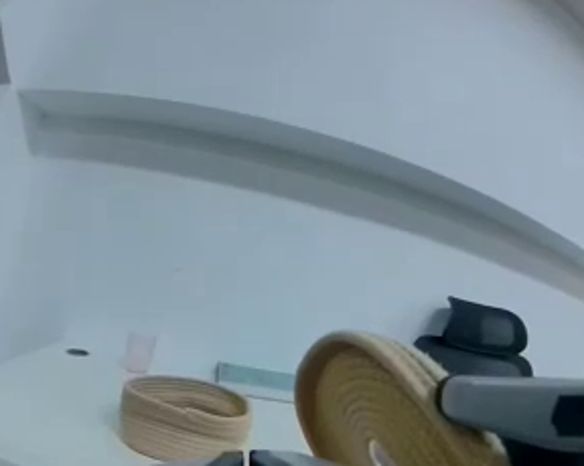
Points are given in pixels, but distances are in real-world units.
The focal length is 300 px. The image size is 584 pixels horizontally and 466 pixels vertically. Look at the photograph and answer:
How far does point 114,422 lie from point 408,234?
3.238 feet

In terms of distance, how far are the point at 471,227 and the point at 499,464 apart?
3.695ft

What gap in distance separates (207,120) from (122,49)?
1.086 ft

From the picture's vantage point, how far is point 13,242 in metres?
0.73

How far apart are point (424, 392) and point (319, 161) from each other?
35.29 inches

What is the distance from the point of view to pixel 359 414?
0.673 feet

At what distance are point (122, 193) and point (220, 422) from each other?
0.75m

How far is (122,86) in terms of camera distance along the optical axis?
0.74 meters

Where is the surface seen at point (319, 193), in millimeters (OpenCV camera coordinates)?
(86, -124, 977)

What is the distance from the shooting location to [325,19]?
0.92 metres

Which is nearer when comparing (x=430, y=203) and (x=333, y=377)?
(x=333, y=377)

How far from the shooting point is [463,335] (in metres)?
0.90

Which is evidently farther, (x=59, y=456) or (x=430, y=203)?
(x=430, y=203)

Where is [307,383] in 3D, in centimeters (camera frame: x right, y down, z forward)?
(1.5, 11.9, 22.5)

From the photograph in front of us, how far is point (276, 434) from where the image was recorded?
1.678 ft

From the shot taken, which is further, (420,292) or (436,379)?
(420,292)

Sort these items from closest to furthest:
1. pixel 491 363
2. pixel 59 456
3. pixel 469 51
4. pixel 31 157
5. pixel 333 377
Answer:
pixel 333 377 < pixel 59 456 < pixel 31 157 < pixel 491 363 < pixel 469 51

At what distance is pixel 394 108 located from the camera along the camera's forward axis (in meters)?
0.91

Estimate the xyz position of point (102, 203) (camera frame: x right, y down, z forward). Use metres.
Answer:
(-0.563, -0.108, 0.824)

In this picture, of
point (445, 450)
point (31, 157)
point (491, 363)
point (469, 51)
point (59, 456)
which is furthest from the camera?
point (469, 51)

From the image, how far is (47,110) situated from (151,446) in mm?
1038

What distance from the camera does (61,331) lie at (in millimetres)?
730

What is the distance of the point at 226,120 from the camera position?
2.765 ft
